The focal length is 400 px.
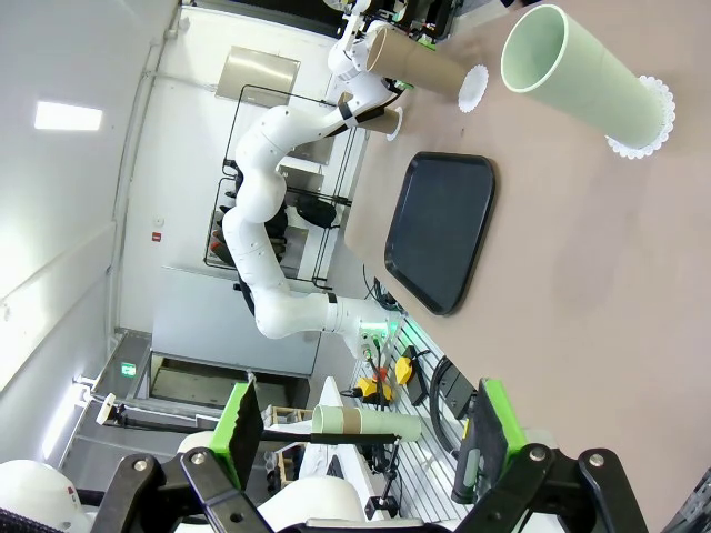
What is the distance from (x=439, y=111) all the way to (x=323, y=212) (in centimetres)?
353.9

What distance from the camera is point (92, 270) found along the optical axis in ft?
10.396

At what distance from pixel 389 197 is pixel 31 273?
2.507 m

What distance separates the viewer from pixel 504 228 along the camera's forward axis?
0.530 metres

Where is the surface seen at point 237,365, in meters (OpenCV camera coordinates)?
(-1.420, 1.012, 4.496)

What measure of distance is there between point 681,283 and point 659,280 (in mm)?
25

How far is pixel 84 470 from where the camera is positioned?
2.593 metres

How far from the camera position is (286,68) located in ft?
13.310

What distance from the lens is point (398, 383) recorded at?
42.16 inches

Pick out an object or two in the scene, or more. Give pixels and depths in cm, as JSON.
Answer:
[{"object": "mint cup", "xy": [583, 83], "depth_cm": 25.5}]

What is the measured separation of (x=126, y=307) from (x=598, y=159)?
514.5 cm

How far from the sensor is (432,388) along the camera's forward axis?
34.35 inches

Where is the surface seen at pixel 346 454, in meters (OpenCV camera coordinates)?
(-0.036, 0.513, 1.103)

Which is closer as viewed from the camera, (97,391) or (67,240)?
(67,240)

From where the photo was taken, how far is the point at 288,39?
3970 mm

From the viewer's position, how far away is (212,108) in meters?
4.012

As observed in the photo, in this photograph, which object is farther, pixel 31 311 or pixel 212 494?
pixel 31 311
